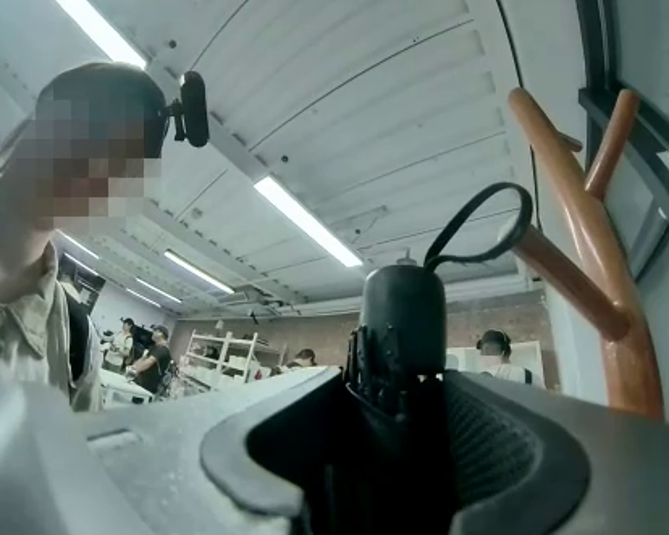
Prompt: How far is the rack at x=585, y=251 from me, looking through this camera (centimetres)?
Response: 10.8 centimetres

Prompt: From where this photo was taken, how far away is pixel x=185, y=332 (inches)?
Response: 259.8 inches

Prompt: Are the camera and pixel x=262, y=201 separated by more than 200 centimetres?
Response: yes

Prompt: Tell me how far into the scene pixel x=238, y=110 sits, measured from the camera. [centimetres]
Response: 157.8 centimetres

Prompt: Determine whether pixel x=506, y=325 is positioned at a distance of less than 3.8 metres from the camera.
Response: yes

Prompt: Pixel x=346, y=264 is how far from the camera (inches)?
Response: 95.0 inches

